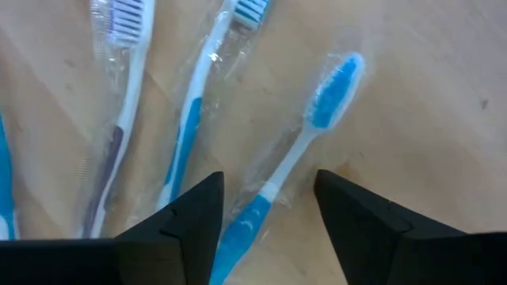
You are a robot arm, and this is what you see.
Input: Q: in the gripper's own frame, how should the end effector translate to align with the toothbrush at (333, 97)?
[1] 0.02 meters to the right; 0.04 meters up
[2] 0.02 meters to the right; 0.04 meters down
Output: [1]
